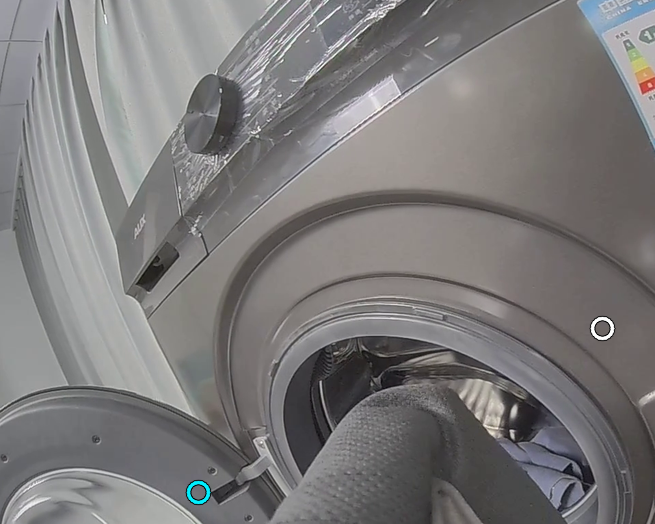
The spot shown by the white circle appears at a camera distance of 14.4 centimeters.
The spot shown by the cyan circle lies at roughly 32.2 centimeters from the camera.
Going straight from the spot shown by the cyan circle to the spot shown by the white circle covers 38.9 centimeters.
